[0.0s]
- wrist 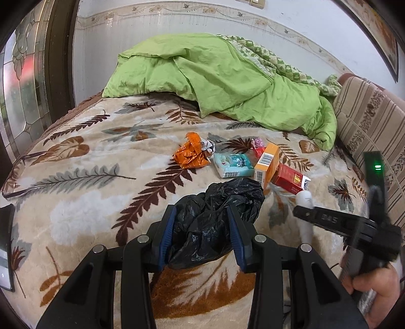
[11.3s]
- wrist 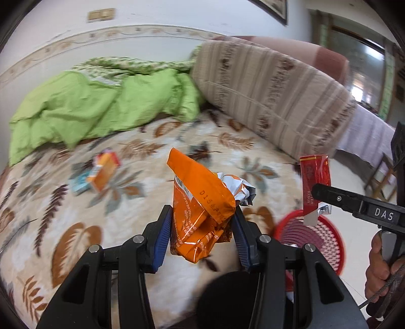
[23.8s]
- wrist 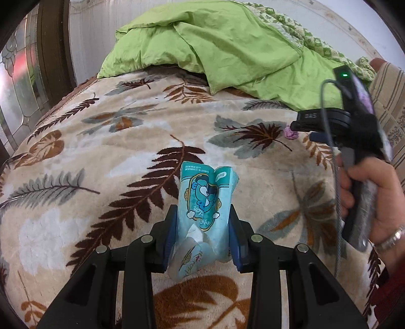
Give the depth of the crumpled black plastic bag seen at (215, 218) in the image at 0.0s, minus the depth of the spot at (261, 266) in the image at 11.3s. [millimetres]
49
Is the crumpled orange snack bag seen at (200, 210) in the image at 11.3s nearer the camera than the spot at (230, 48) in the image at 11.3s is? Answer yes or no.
Yes.
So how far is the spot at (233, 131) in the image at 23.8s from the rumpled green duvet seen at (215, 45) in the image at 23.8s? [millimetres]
248
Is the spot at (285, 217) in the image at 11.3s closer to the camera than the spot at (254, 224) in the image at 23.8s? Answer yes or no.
No.
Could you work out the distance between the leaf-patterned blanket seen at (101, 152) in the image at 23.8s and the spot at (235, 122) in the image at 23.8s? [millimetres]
235
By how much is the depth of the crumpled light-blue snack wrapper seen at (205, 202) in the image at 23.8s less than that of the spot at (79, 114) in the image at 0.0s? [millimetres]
300
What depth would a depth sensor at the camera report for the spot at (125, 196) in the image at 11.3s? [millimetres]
339
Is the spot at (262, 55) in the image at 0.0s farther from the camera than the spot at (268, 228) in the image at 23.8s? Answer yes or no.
Yes.
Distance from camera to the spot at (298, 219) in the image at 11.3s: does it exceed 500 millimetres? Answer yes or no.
No.
